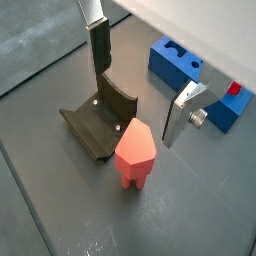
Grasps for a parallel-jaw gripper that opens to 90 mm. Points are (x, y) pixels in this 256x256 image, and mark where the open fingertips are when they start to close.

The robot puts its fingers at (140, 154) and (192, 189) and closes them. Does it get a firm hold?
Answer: No

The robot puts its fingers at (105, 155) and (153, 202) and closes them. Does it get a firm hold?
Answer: No

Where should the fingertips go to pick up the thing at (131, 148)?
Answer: [[111, 152], [159, 163]]

